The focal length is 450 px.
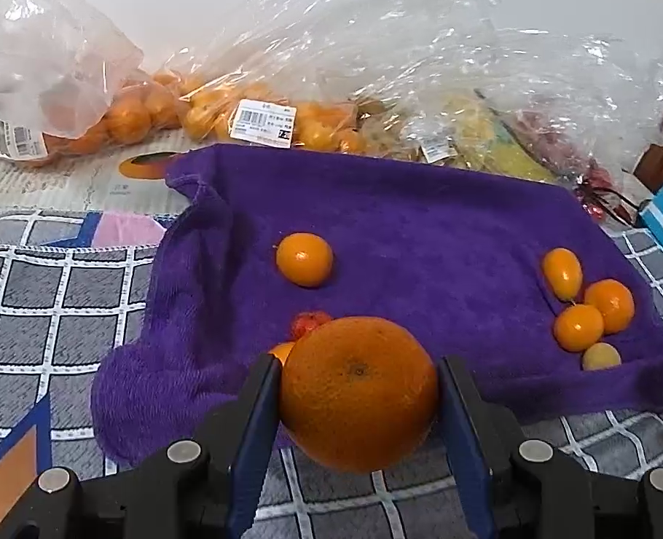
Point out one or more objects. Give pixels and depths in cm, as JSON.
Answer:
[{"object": "grey checked blanket", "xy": [1, 299], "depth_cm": 21.4}, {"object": "lone small orange", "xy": [304, 260], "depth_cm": 25.9}, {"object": "purple towel", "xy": [409, 213], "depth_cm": 35.2}]

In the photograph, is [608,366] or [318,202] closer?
[608,366]

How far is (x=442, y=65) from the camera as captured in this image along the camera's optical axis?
0.386m

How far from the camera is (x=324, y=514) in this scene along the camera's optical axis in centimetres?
18.0

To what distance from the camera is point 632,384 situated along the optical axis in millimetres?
235

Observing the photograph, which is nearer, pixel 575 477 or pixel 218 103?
pixel 575 477

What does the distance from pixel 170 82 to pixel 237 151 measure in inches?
5.59

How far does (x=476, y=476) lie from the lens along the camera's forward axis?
0.244ft

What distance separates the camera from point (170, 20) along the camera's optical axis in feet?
1.201

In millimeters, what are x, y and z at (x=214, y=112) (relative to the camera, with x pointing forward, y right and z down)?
(370, -105, -137)

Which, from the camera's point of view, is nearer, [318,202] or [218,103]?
[318,202]

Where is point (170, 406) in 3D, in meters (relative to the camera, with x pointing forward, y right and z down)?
(0.167, -0.065, 0.055)

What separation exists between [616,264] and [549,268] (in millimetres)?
69

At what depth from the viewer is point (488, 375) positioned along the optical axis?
249 millimetres

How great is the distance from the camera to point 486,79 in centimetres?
38.8

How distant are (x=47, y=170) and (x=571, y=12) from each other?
0.587 m

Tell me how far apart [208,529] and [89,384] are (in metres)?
0.164

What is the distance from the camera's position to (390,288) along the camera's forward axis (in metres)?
0.288
